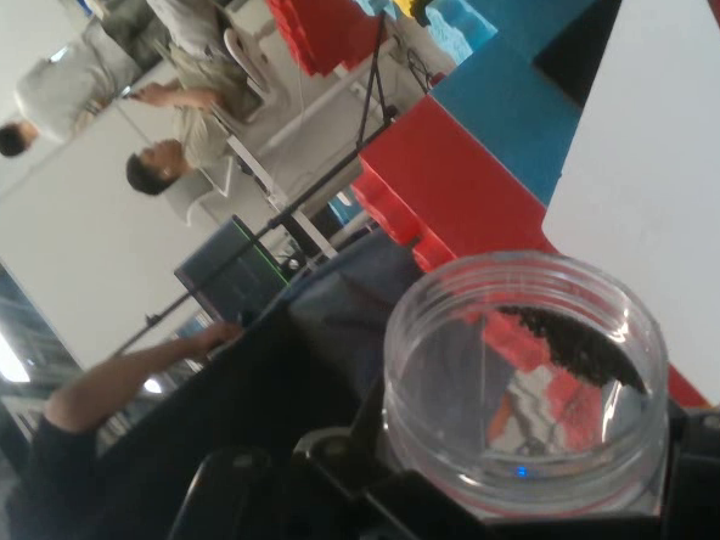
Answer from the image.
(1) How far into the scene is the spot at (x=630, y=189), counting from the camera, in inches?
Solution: 21.4 inches
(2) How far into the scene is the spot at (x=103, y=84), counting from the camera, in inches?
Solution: 142.0 inches
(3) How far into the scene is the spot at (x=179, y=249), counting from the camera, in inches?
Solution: 122.8 inches
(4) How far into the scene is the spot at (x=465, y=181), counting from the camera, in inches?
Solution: 42.7 inches
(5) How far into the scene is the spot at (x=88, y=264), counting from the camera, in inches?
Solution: 122.9 inches
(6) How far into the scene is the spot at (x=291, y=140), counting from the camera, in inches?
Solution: 113.0 inches
